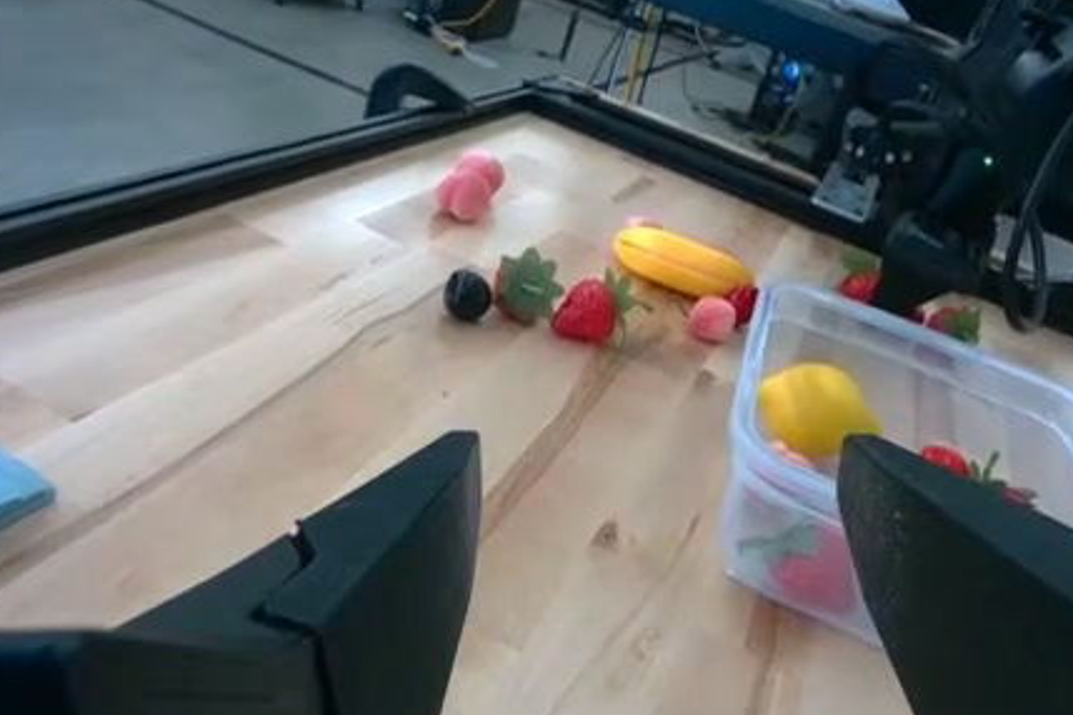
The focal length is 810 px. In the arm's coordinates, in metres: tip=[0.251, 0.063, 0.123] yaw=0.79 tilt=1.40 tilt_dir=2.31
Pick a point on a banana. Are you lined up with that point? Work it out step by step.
Banana: pixel (664, 256)
Where the gripper would land if lowered straight down: below the picture
Offset right in the picture ≈ 0.079 m
Offset up in the picture ≈ 0.409 m
Picture right, in the arm's axes = (cos(yaw), sin(yaw)) = (cos(0.79), sin(0.79)) = (0.704, 0.710)
Picture up, in the arm's axes = (-sin(yaw), cos(yaw)) = (-0.710, 0.704)
Move = offset right × picture right + offset up × picture up = 0.079 × (0.704, 0.710) + 0.409 × (-0.710, 0.704) = (-0.235, 0.344) m
Goal = tip + move = (0.251, 0.063) + (-0.235, 0.344) = (0.016, 0.407) m
Length of the move = √((-0.235)² + 0.344²) = 0.417 m
Lined up (within 0.02 m)? 0.417 ≥ 0.02, so no
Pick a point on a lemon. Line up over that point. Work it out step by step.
Lemon: pixel (814, 396)
Where the gripper would land if lowered straight down: below the picture
Offset right in the picture ≈ 0.126 m
Offset up in the picture ≈ 0.221 m
Picture right, in the arm's axes = (cos(yaw), sin(yaw)) = (cos(0.79), sin(0.79)) = (0.704, 0.710)
Picture up, in the arm's axes = (-sin(yaw), cos(yaw)) = (-0.710, 0.704)
Move = offset right × picture right + offset up × picture up = 0.126 × (0.704, 0.710) + 0.221 × (-0.710, 0.704) = (-0.068, 0.245) m
Goal = tip + move = (0.251, 0.063) + (-0.068, 0.245) = (0.183, 0.308) m
Length of the move = √((-0.068)² + 0.245²) = 0.254 m
Lined up to begin with (within 0.02 m)? 0.254 ≥ 0.02, so no
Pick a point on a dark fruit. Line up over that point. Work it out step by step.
Dark fruit: pixel (468, 296)
Where the gripper would land if lowered straight down: below the picture
Offset right in the picture ≈ -0.038 m
Offset up in the picture ≈ 0.299 m
Picture right, in the arm's axes = (cos(yaw), sin(yaw)) = (cos(0.79), sin(0.79)) = (0.704, 0.710)
Picture up, in the arm's axes = (-sin(yaw), cos(yaw)) = (-0.710, 0.704)
Move = offset right × picture right + offset up × picture up = -0.038 × (0.704, 0.710) + 0.299 × (-0.710, 0.704) = (-0.239, 0.184) m
Goal = tip + move = (0.251, 0.063) + (-0.239, 0.184) = (0.012, 0.247) m
Length of the move = √((-0.239)² + 0.184²) = 0.302 m
Lined up to begin with (within 0.02 m)? 0.302 ≥ 0.02, so no
